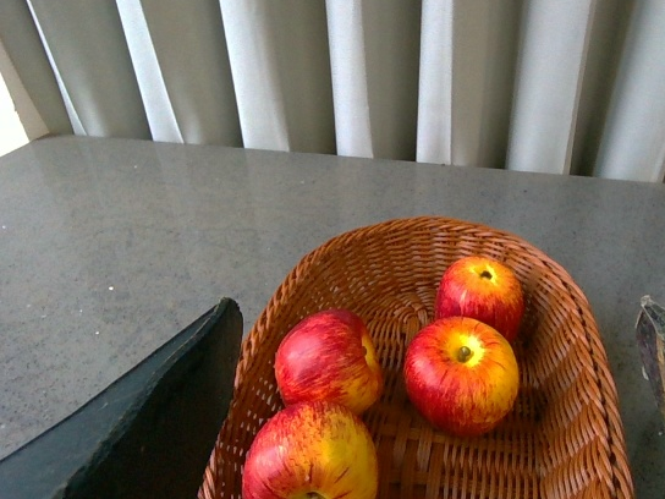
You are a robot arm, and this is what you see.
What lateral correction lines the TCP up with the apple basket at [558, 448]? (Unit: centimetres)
right: 9.7 centimetres

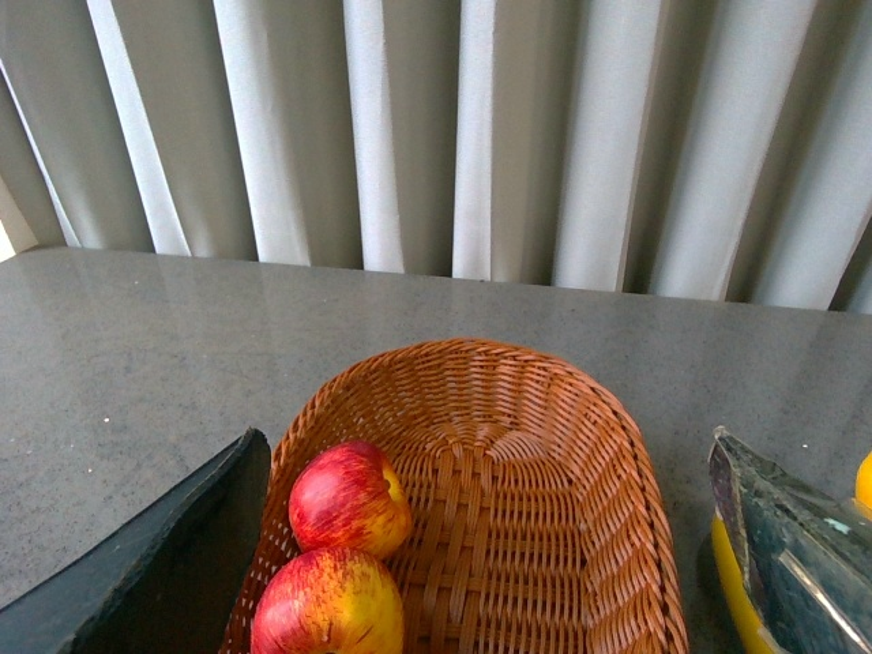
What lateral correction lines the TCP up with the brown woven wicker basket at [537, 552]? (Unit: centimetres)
right: 5.6 centimetres

